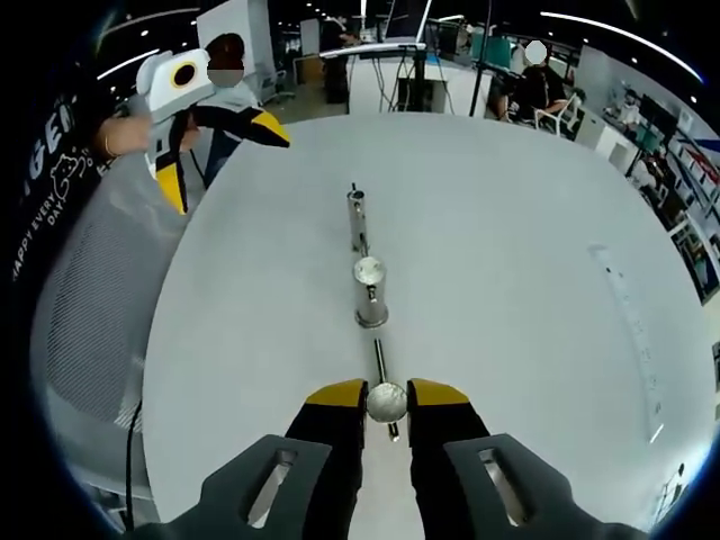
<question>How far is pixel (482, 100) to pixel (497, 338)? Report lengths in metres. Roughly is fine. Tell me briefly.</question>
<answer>Just about 2.15 metres.</answer>
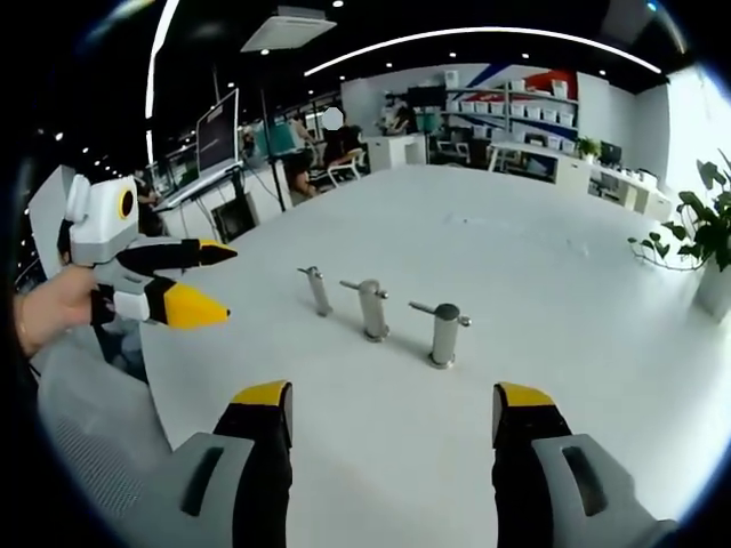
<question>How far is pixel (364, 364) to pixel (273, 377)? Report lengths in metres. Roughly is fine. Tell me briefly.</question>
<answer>Just about 0.10 metres.</answer>
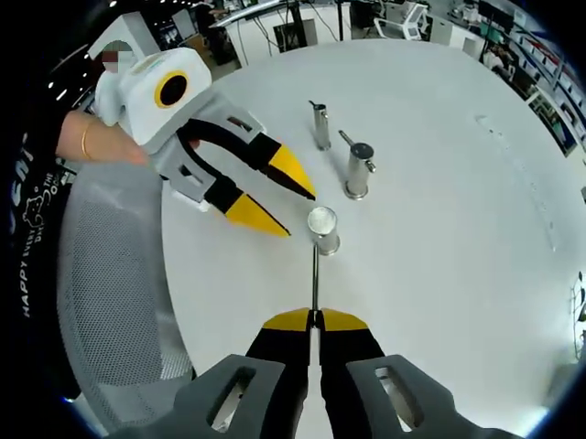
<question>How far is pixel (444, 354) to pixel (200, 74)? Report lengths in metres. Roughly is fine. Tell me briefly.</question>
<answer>Just about 0.32 metres.</answer>
